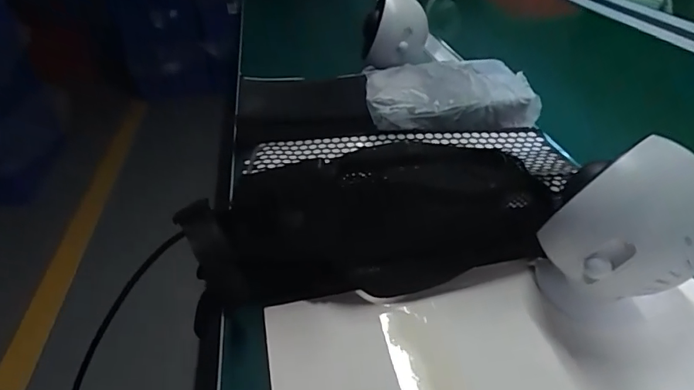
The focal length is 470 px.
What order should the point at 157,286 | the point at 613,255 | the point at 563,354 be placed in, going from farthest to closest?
the point at 157,286 → the point at 563,354 → the point at 613,255

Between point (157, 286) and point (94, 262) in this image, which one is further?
point (94, 262)

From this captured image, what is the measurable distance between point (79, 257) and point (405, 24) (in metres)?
1.937

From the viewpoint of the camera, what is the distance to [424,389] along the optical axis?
0.342m

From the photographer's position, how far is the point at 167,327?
0.533 m

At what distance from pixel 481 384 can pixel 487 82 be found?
1.323 ft

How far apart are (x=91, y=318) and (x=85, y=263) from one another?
23.8 centimetres

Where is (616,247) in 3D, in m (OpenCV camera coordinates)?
(0.173, 0.034, 0.301)

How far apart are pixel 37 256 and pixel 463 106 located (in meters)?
2.063

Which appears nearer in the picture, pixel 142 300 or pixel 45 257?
pixel 142 300

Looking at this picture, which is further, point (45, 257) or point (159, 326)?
point (45, 257)

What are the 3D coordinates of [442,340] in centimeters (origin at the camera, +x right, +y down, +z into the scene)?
(7.2, 10.9, 35.1)

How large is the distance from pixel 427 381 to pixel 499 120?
365mm

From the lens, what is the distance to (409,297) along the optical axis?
0.379 m

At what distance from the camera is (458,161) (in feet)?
1.305

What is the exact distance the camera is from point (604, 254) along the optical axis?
30.6 centimetres

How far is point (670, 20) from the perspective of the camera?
1039 mm

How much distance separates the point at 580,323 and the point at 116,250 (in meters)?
2.123

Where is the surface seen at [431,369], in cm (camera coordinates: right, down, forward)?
(6.2, 12.8, 34.4)

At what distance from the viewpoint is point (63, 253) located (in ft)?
6.763

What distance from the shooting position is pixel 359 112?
59.9cm

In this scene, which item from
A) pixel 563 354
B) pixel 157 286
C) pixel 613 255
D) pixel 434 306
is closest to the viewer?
pixel 613 255

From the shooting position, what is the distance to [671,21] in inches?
40.99
